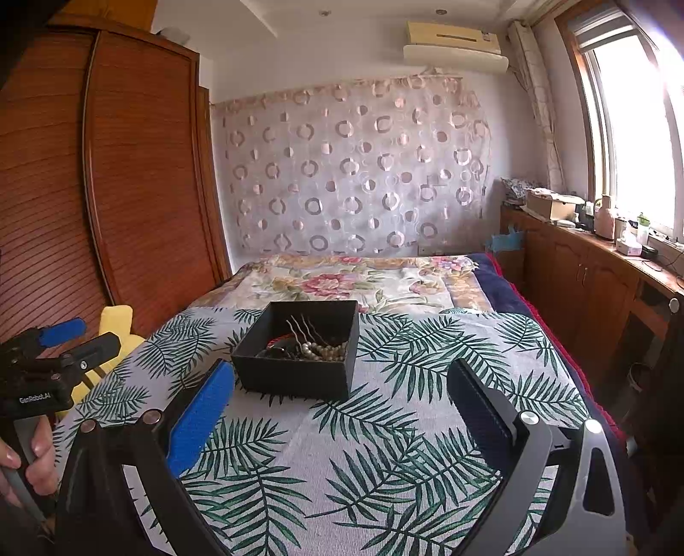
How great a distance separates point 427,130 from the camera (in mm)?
1722

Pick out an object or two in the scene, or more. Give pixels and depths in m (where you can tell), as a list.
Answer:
- yellow plush toy (117, 318): 0.517 m
- leaf-print cloth (385, 448): 0.204 m
- pearl string (324, 352)
- black open box (294, 376): 0.258 m

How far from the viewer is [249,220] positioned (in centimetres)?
223.6

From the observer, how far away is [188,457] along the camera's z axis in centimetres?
6.1

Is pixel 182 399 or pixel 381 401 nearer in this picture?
pixel 182 399

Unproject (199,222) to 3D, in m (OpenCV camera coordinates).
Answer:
(-0.761, -0.353, 1.241)

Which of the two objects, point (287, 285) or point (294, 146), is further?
point (294, 146)

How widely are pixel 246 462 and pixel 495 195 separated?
7.694 ft

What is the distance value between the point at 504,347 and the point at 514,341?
0.024 meters

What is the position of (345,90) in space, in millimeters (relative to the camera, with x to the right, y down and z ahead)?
(37, -1583, 1681)

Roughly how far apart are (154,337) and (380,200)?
1.936m

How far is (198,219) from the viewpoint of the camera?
4.030ft

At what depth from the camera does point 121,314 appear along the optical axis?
1.752 ft

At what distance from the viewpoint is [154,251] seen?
36.58 inches

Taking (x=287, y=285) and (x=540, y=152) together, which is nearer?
(x=287, y=285)

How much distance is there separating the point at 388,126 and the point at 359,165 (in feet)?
1.344

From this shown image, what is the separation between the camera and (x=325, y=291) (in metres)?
1.172

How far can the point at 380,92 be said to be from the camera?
1649 millimetres
